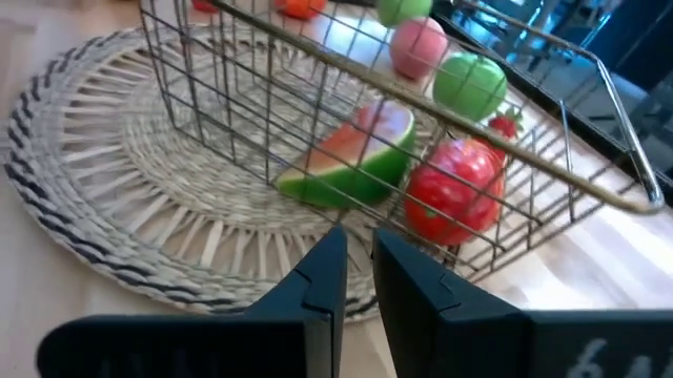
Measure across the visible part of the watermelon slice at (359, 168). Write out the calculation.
True span ≈ 6.8 cm
Endpoints: (332, 135), (384, 199)
Apparent span = √((384 - 332)² + (199 - 135)²) = 82 px
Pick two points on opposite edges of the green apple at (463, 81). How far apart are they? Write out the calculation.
True span ≈ 7.8 cm
Endpoints: (439, 69), (501, 100)
Apparent span = √((501 - 439)² + (100 - 69)²) = 69 px
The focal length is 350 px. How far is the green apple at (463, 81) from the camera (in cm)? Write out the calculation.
Distance = focal length · true span / apparent span = 350 · 7.8 / 69 = 39.6 cm
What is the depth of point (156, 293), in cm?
18.2
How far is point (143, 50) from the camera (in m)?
0.338
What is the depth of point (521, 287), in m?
0.259
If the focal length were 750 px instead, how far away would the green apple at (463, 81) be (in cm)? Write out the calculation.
Distance = focal length · true span / apparent span = 750 · 7.8 / 69 = 84.8 cm
